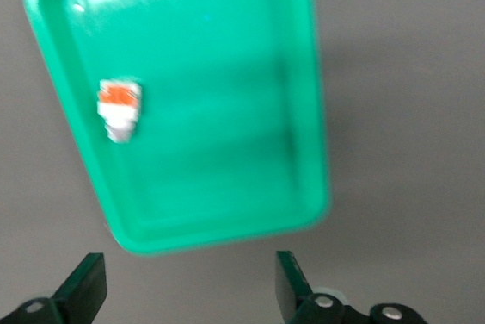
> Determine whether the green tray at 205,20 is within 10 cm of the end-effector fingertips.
nope
